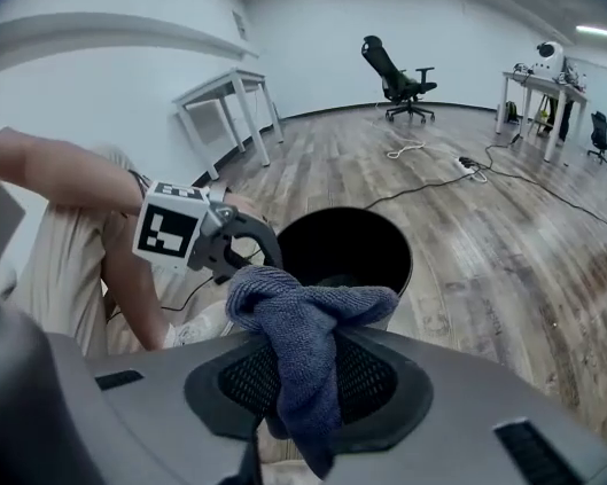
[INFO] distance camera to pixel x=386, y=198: 27.5 inches
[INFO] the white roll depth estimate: not found
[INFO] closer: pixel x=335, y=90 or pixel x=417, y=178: pixel x=417, y=178
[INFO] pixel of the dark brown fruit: not in the image
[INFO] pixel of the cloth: x=308, y=326
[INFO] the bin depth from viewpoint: 14.1 inches
